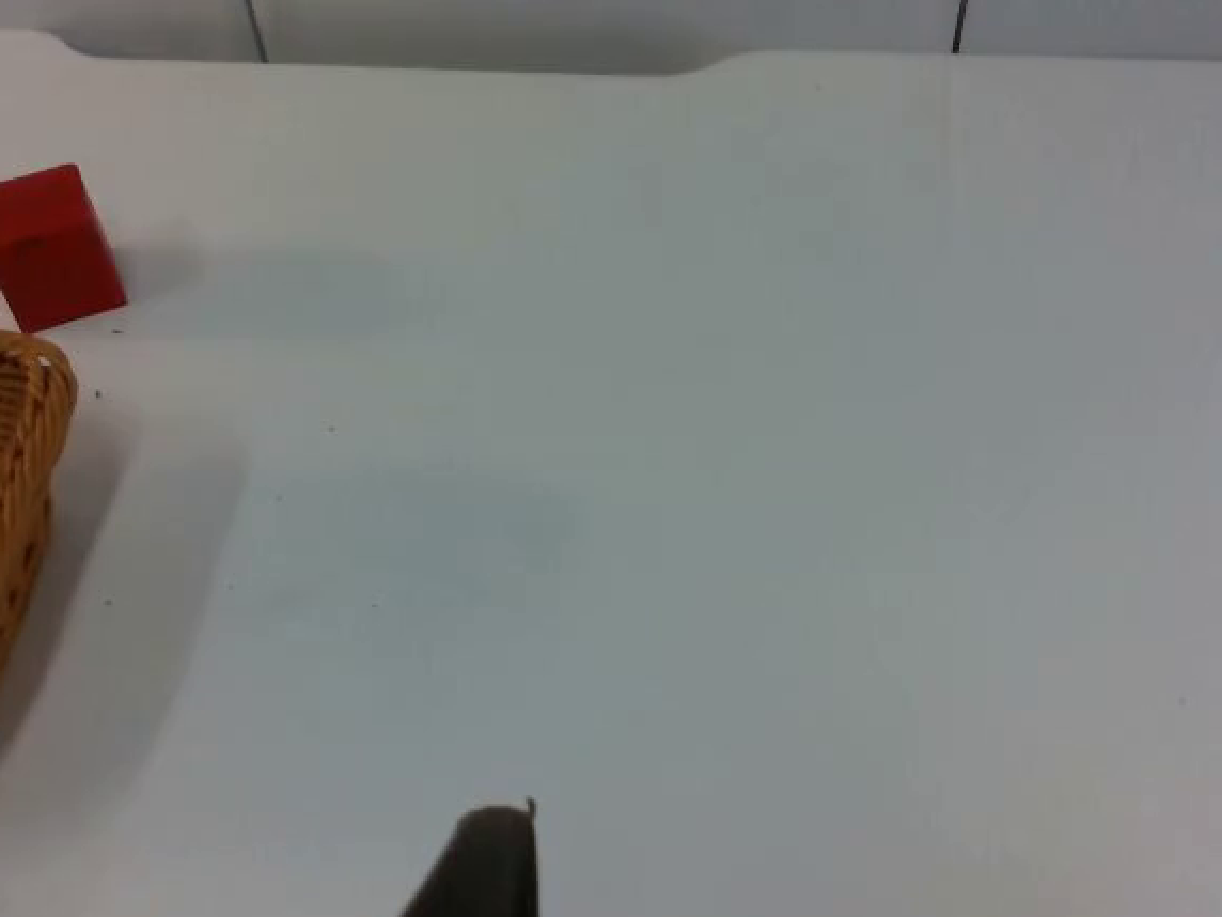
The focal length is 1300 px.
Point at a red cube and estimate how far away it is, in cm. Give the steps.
Location: (50, 246)
Endpoints: (21, 176), (70, 322)
Size in the image = sqrt((70 - 21)^2 + (322 - 176)^2) = 154 px
True size: about 6.7 cm
Distance = focal length * true size / size in the image = 1300 * 6.7 / 154 = 56.6 cm
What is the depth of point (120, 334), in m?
0.599
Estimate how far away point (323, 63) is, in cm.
77.7
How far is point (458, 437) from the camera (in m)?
0.548
